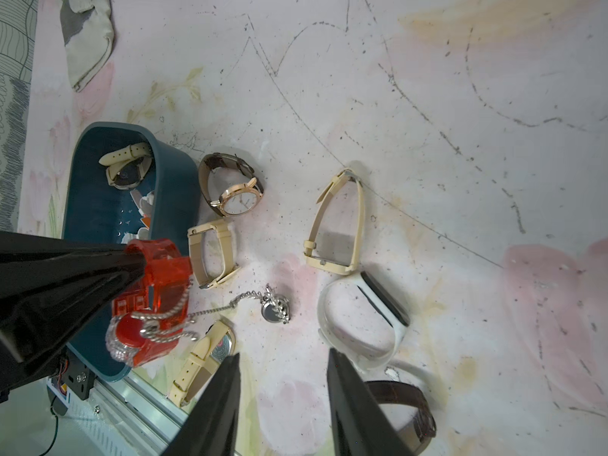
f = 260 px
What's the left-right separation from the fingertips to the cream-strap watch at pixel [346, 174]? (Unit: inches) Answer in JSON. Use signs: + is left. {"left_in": -2.0}
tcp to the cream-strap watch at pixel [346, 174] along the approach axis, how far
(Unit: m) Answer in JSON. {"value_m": 0.133}
